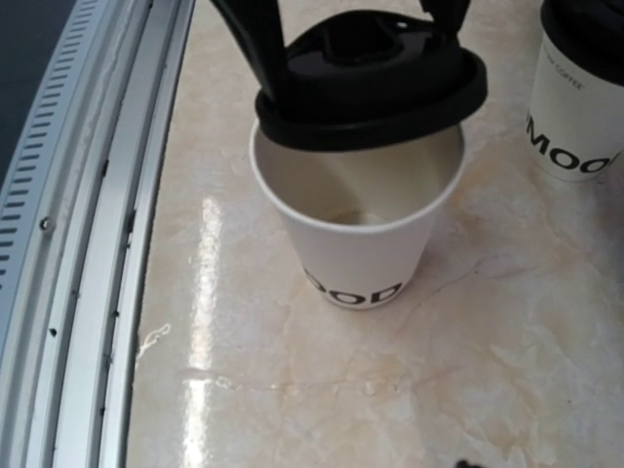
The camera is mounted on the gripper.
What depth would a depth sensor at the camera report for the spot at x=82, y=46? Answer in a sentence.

It's about 41.6 cm away.

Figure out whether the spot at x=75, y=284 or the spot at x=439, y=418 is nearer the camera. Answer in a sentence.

It's the spot at x=439, y=418.

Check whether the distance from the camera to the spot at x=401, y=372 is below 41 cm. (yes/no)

yes

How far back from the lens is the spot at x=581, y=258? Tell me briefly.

Depth: 28.0 cm.

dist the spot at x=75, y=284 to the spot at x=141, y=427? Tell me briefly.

About 10.6 cm apart.

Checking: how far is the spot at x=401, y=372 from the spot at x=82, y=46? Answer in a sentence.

It's about 38.8 cm.

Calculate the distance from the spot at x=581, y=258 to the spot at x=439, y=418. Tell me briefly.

Straight line: 13.2 cm.

